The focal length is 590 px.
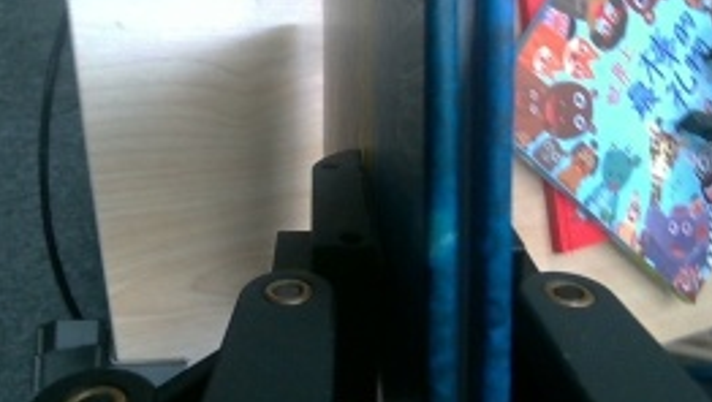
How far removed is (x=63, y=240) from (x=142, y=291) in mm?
653

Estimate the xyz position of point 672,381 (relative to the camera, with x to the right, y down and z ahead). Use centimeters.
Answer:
(3.2, 1.8, 6.1)

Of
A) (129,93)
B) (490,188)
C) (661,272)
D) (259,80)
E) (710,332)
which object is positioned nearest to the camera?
(490,188)

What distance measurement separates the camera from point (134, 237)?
0.329m

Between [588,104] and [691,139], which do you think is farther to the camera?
[691,139]

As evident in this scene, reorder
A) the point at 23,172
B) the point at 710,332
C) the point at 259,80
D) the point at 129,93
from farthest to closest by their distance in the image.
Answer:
the point at 23,172 → the point at 710,332 → the point at 259,80 → the point at 129,93

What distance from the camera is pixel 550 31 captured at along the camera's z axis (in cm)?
41.8

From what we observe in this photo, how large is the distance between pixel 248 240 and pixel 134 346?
0.088 meters

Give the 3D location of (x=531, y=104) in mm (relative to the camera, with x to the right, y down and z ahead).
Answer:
(121, -67, 414)

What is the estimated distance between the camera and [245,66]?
0.350 meters

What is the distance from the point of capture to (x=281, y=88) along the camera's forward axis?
360 millimetres

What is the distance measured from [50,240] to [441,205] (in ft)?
3.123

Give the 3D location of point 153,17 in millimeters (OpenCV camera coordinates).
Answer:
(-115, -104, 327)

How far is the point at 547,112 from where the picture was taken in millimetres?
420

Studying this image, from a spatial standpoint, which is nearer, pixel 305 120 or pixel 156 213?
pixel 156 213

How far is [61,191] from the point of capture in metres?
0.889

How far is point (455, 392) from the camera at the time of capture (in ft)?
0.212

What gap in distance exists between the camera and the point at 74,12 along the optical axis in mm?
310

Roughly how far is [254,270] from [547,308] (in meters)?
0.299

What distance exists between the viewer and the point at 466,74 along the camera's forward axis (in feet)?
0.207

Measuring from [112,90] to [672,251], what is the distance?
430mm

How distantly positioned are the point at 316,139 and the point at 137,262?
13.0cm

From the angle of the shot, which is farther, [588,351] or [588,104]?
[588,104]
